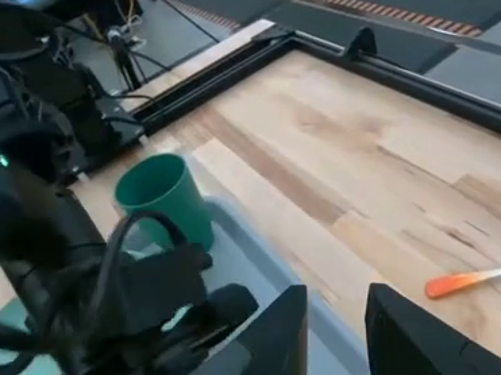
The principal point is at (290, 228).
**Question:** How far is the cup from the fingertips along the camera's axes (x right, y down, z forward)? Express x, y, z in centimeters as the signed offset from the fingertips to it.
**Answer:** [-15.7, -8.6, 37.3]

